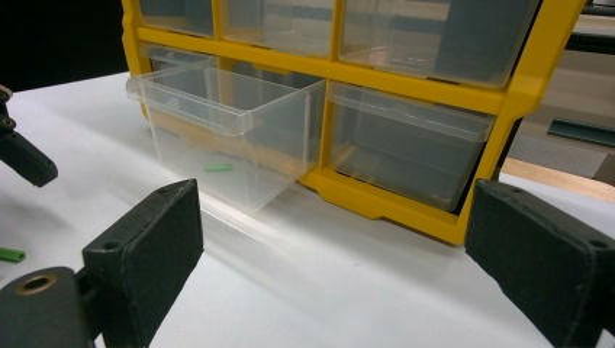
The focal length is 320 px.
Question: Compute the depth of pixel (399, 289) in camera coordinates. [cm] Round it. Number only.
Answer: 21

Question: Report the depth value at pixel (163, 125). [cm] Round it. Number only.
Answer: 25

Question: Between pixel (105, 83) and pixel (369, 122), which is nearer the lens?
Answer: pixel (369, 122)

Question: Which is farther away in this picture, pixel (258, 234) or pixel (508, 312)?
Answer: pixel (258, 234)

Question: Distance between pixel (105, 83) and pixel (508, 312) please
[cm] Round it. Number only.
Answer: 66

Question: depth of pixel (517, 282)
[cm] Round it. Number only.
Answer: 8

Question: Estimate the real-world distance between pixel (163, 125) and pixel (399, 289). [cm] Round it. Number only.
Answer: 21

